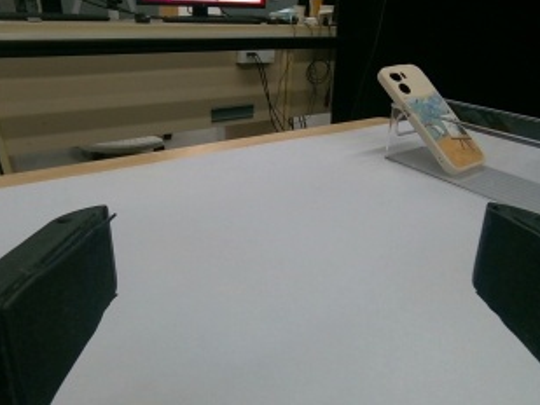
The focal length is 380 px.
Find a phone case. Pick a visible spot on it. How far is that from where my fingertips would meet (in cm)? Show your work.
Where the fingertips would meet: pixel (286, 220), depth ≈ 11.4 cm
Phone case: pixel (406, 84), depth ≈ 49.5 cm
Forward = object depth - fingertip depth = 49.5 - 11.4 = 38.1 cm
Right of the fingertips ≈ 18.9 cm
Down from the fingertips ≈ -15.2 cm
Total distance = √(forward² + right² + down²) = √(38.1² + 18.9² + (-15.2)²) = 45.2 cm
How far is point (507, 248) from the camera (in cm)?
8.1
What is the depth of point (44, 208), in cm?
36.0
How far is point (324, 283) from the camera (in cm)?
27.1
